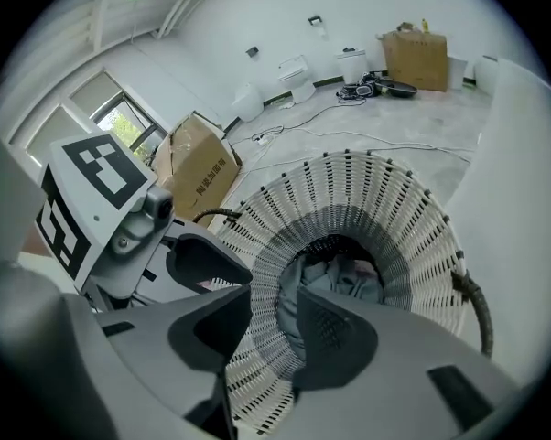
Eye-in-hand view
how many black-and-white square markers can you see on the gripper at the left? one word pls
Two
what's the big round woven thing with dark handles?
It's a woven basket.
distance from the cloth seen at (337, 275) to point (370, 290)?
~8.8 cm
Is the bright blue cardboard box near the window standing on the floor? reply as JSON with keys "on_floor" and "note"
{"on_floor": true, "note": "the cardboard box near the window is brown, not bright blue"}
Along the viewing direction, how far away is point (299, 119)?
~126.4 cm
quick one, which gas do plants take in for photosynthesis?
Carbon dioxide
